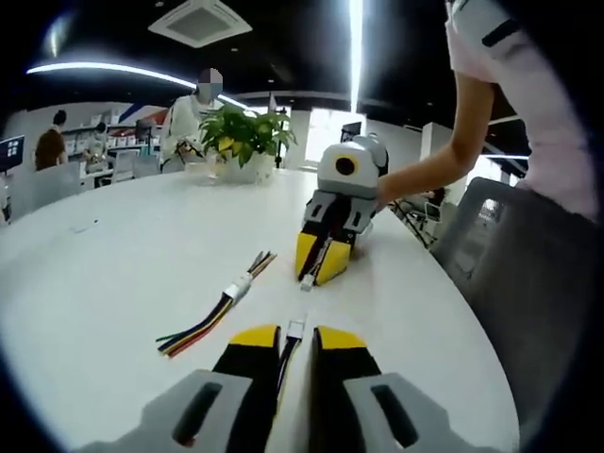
Input: i need the depth for the spot at pixel x=301, y=128
Reply in plain English.
Output: 491.2 centimetres, roughly.
Input: which one is more distant the spot at pixel x=370, y=72 or the spot at pixel x=467, y=260
Reply in plain English.
Output: It would be the spot at pixel x=370, y=72.
Input: Locate a white socket and estimate the distance from the camera (centimeters).
Output: x=308, y=281, 17.9 centimetres
